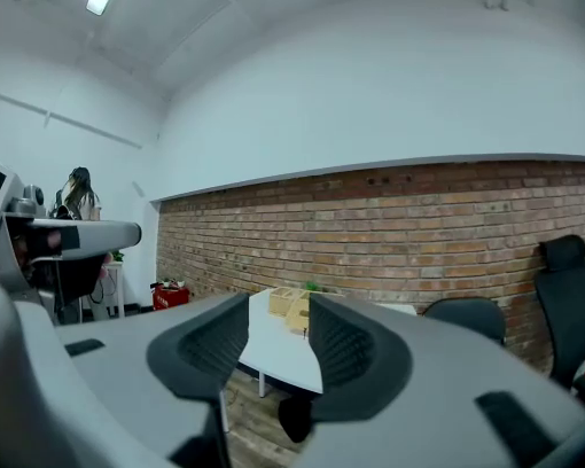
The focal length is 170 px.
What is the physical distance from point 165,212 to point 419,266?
2.32 metres

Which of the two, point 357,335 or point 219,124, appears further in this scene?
point 219,124

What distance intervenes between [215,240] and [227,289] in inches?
15.67

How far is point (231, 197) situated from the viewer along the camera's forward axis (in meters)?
1.25

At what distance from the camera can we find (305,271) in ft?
3.25

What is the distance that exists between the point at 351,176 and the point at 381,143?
23.8cm

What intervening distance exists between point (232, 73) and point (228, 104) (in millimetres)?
427

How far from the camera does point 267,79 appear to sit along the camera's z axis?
0.95 meters

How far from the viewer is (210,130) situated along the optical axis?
1.19 metres

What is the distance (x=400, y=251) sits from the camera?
2.574 ft

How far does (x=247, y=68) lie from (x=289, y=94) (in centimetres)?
68.0

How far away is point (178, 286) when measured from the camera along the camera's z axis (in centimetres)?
143.2

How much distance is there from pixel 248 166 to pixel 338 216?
62.2cm

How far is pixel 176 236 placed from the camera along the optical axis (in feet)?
5.17

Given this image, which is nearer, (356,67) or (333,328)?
(333,328)

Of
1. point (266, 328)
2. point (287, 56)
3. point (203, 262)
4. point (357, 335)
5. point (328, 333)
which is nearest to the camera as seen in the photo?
point (357, 335)

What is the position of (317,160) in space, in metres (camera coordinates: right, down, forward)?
(0.128, -0.369, 0.817)

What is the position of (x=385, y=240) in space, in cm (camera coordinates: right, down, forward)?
(46.2, 3.9, 81.5)

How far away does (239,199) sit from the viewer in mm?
1214

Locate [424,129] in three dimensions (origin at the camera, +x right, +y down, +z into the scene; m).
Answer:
(0.615, -0.451, 0.597)

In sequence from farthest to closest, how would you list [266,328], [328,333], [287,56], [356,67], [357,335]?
[287,56] → [356,67] → [266,328] → [328,333] → [357,335]

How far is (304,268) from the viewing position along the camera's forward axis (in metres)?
0.99

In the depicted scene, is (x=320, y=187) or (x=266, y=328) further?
(x=320, y=187)
